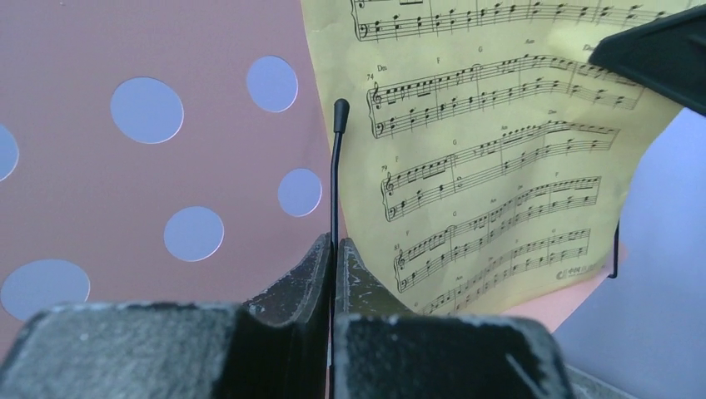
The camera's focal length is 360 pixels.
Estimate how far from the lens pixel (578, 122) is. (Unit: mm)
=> 213 mm
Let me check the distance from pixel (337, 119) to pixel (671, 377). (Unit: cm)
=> 80.6 cm
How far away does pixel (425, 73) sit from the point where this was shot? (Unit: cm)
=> 16.5 cm
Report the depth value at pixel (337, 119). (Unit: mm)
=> 137 mm
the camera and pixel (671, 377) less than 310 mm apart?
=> no
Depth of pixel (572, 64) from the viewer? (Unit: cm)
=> 19.3 cm
